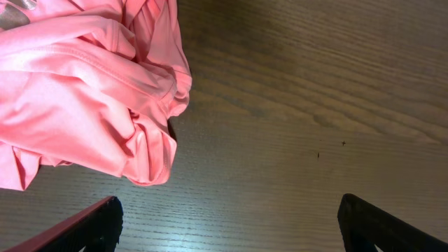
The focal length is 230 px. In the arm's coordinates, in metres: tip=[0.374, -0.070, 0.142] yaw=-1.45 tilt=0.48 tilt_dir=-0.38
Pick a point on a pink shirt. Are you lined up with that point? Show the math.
Pink shirt: pixel (95, 77)
Spot straight below the gripper: (189, 152)
Offset right in the picture ≈ -0.076 m
Offset up in the picture ≈ 0.068 m
Picture right, in the arm's axes = (cos(yaw), sin(yaw)) = (cos(-1.45), sin(-1.45)) = (0.121, -0.993)
Picture up, in the arm's axes = (-sin(yaw), cos(yaw)) = (0.993, 0.121)
Move = offset right · picture right + offset up · picture up = -0.076 · (0.121, -0.993) + 0.068 · (0.993, 0.121) = (0.058, 0.084) m
Target = tip + move = (0.374, -0.070) + (0.058, 0.084) = (0.432, 0.014) m
Distance to move = √(0.058² + 0.084²) = 0.102 m
Lined up (within 0.02 m)? 0.102 ≥ 0.02, so no
